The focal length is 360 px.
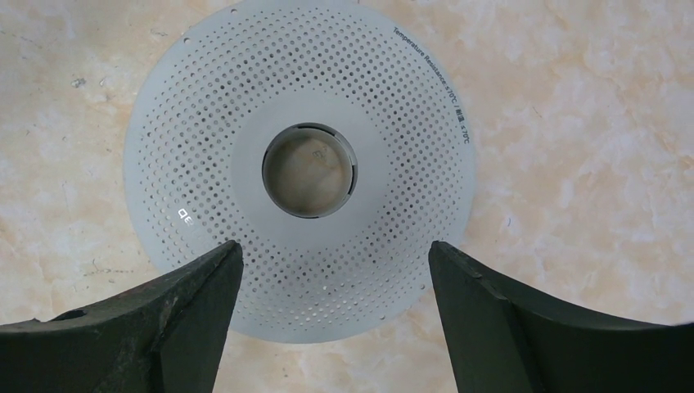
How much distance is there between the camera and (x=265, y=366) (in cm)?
26.6

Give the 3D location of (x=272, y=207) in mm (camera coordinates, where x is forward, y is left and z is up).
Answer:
(198, 42, -5)

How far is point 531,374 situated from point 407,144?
153mm

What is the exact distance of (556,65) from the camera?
0.295m

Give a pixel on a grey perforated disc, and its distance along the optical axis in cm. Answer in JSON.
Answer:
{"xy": [393, 106], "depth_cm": 20.6}

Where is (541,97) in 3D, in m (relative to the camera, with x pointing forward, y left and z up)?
(0.294, -0.162, 0.085)

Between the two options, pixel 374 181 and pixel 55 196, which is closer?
pixel 374 181

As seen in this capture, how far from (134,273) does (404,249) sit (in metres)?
0.191

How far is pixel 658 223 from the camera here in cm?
31.5

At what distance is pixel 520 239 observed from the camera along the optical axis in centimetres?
29.5

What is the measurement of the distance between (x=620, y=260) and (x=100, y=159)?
1.405 ft

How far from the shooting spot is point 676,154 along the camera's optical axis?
0.316 meters

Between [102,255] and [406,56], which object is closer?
[406,56]

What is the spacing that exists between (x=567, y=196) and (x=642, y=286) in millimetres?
113

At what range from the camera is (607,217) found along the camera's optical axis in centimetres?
30.7

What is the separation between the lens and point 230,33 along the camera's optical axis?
19.1cm

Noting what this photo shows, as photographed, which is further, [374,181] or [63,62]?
[63,62]

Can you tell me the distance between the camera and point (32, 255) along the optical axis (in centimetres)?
23.9
